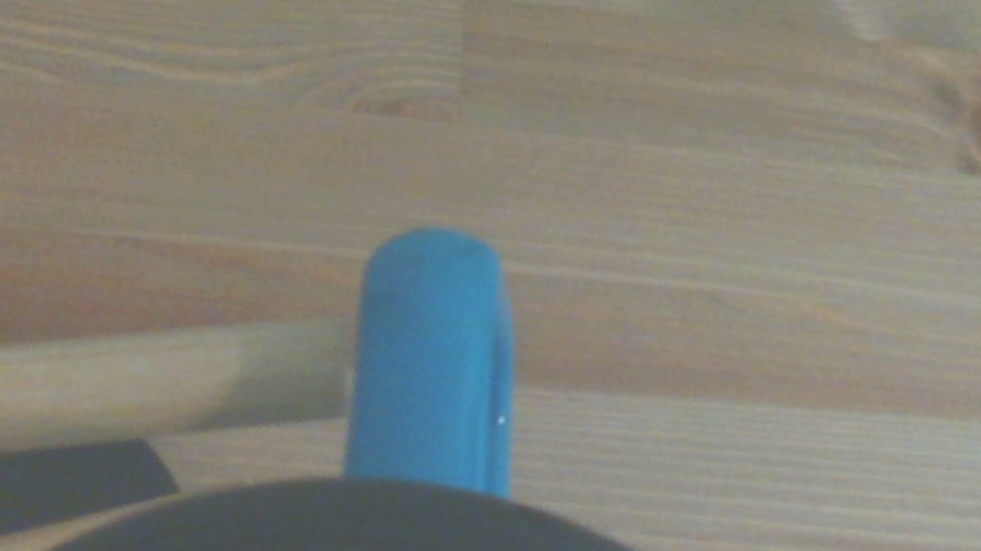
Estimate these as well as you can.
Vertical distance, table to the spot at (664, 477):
0 inches.
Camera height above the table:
18 inches.
